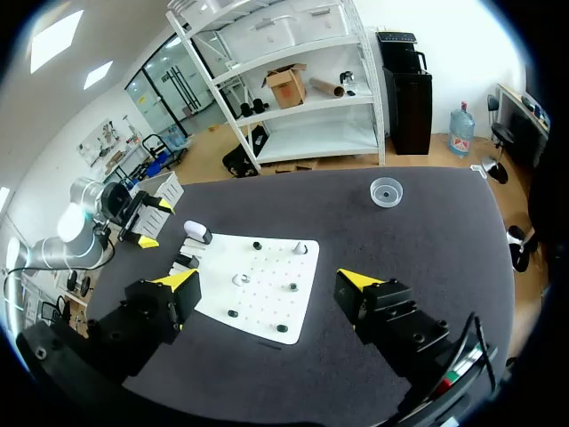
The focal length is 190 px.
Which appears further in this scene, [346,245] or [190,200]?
[190,200]

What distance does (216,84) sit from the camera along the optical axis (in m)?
1.129

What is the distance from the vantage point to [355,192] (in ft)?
1.065

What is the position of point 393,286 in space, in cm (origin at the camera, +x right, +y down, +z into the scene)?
(5.4, 3.5, 6.7)

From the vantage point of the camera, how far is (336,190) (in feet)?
1.129

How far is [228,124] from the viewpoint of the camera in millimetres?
3353

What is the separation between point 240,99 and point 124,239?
3.508 meters

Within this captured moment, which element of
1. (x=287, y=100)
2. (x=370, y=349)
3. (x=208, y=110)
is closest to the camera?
(x=370, y=349)

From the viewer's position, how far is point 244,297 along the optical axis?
265mm

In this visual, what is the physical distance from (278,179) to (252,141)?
1442 mm

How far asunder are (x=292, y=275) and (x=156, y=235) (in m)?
0.431

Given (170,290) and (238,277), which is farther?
(238,277)

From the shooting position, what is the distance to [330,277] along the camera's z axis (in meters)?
0.245

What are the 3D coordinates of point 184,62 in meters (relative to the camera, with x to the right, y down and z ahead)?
(-1.704, -2.780, 2.501)

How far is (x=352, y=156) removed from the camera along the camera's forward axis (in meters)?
1.513

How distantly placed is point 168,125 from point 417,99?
4691mm

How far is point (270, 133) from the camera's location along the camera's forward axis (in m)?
1.972

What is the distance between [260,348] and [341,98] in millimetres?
1311

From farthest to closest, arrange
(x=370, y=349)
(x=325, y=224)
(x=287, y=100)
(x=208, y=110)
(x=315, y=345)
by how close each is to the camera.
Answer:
(x=208, y=110)
(x=287, y=100)
(x=325, y=224)
(x=315, y=345)
(x=370, y=349)

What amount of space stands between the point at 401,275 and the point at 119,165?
15.954 feet

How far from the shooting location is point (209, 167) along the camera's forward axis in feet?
7.837

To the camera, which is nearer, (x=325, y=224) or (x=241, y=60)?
(x=325, y=224)

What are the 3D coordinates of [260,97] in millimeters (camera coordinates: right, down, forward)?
(-119, -1062, 1592)
